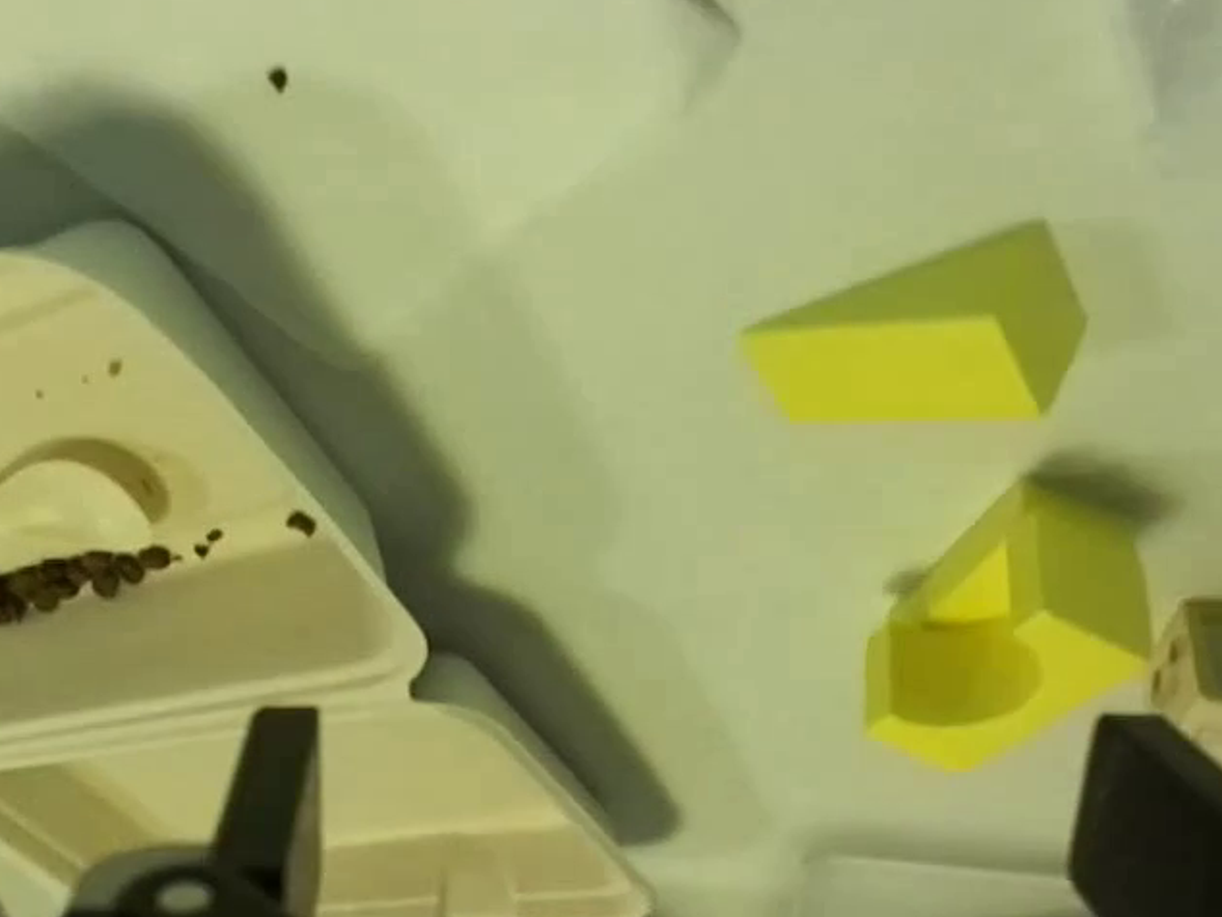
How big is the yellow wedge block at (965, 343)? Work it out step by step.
Real size ≈ 6.4 cm
Endpoints: (783, 412), (1079, 301)
Apparent size = √((1079 − 783)² + (412 − 301)²) = 316 px
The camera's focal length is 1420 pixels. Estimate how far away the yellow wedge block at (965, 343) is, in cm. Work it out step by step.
Distance = focal length × real size ÷ apparent size = 1420 × 6.4 ÷ 316 = 28.8 cm
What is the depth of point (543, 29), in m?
0.262
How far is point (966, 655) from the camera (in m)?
0.345
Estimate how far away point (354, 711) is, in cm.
38.8
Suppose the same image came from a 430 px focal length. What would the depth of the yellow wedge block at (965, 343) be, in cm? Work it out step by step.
Distance = focal length × real size ÷ apparent size = 430 × 6.4 ÷ 316 = 8.7 cm
